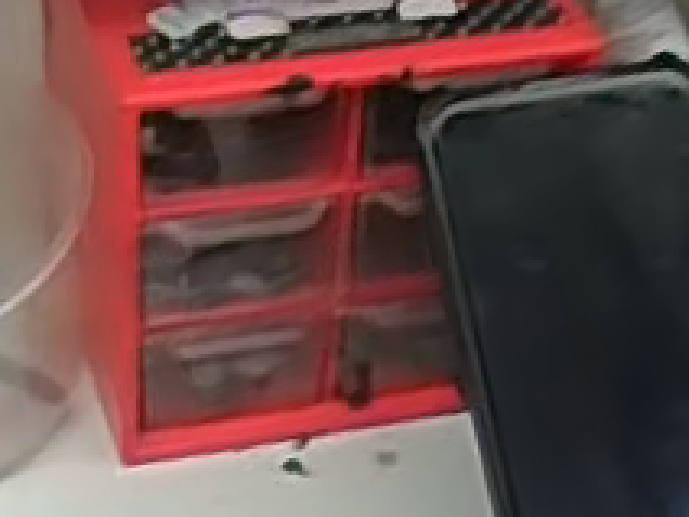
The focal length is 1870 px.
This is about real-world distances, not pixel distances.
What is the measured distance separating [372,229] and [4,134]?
0.12 meters

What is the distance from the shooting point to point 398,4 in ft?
1.57

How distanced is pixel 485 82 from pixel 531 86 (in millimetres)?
12

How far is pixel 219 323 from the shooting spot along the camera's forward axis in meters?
0.50

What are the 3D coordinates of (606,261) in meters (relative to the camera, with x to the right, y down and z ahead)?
(0.063, 0.001, 0.456)

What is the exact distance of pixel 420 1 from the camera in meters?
0.48

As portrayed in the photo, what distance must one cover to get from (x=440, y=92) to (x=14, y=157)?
15.1cm

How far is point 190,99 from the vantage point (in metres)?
0.45

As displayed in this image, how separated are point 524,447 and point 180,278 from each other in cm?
11.5

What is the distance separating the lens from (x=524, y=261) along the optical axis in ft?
1.47

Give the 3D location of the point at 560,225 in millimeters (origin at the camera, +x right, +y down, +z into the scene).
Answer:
(52, -8, 454)

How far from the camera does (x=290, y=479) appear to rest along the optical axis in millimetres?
513

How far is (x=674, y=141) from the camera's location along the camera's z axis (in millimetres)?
470

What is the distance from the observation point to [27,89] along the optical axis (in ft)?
1.79

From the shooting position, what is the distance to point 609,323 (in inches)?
17.87

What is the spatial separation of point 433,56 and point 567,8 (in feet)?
0.14

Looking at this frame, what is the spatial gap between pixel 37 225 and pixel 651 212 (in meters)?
0.19

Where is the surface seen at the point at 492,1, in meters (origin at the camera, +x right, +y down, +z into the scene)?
(0.037, -0.065, 0.482)
